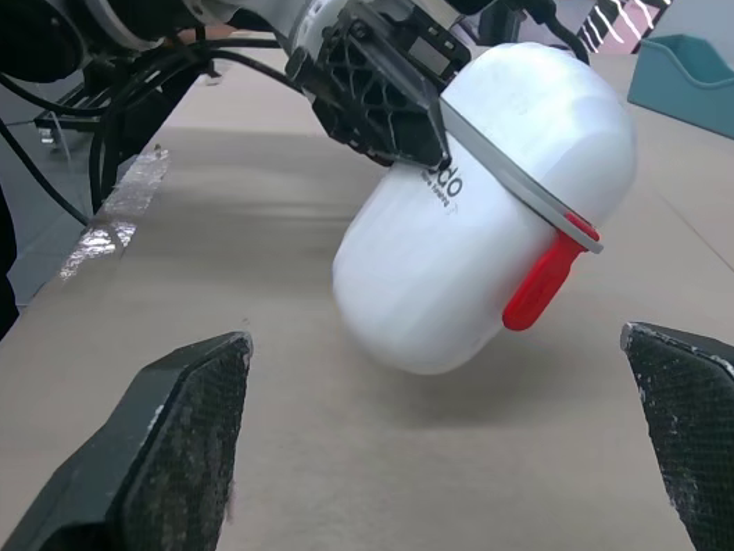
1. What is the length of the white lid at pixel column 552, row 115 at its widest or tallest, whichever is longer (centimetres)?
I'd put the white lid at pixel column 552, row 115 at 5.9 centimeters.
